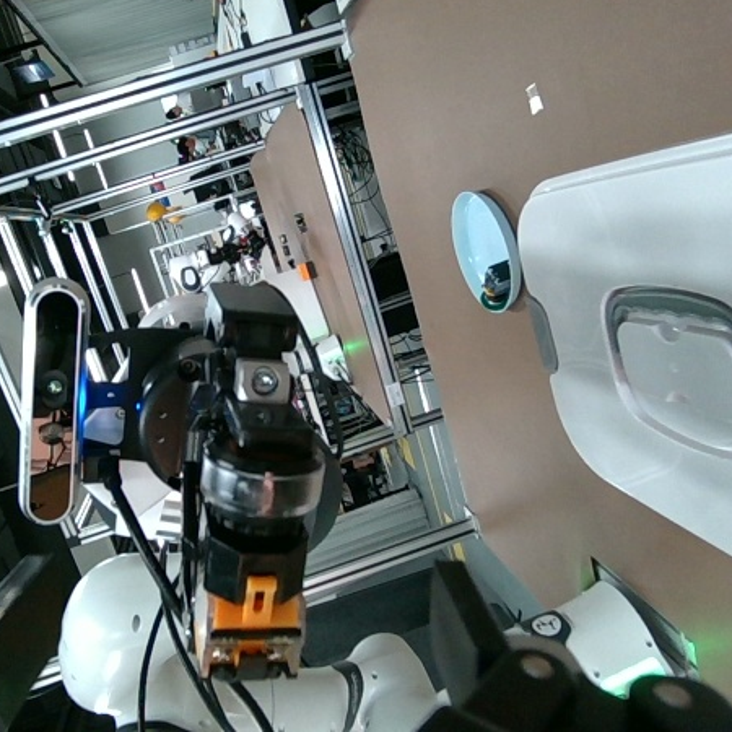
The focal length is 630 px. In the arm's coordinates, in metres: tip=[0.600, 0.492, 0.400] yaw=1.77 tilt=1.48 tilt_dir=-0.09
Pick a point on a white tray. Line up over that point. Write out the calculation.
White tray: pixel (680, 358)
Where the gripper would land: right of the picture
Error right in the picture ~ -0.005 m
Error up in the picture ~ -0.177 m
Picture right, in the arm's axes = (cos(yaw), sin(yaw)) = (cos(1.77), sin(1.77)) = (-0.198, 0.980)
Picture up, in the arm's axes = (-sin(yaw), cos(yaw)) = (-0.980, -0.198)
Move = error right * picture right + error up * picture up = -0.005 * (-0.198, 0.980) + (-0.177) * (-0.980, -0.198) = (0.174, 0.030) m
New position = tip + move = (0.600, 0.492) + (0.174, 0.030) = (0.774, 0.522) m
Length of the move = sqrt(0.174**2 + 0.030**2) = 0.177 m
Lined up before moving (within 0.02 m)? 0.177 >= 0.02, so no
